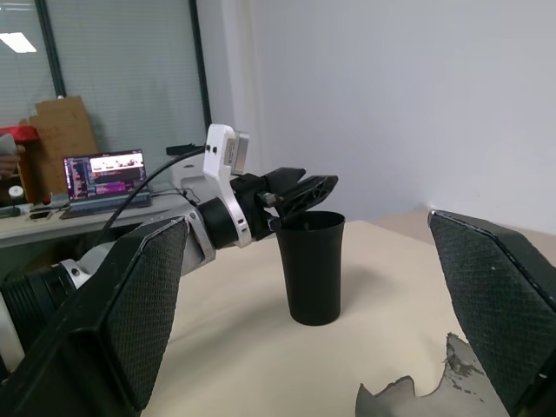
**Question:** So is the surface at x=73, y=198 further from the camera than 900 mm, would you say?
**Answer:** Yes.

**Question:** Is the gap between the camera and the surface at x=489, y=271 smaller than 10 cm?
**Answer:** Yes.

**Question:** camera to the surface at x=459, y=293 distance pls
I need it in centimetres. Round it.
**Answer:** About 9 cm from the camera.

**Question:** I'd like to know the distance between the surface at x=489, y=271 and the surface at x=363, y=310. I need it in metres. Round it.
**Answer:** My estimate is 0.35 m.

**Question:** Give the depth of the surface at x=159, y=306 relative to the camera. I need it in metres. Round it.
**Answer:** Its depth is about 0.08 m.

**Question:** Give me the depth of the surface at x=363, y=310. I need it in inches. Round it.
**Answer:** Approximately 16 in.

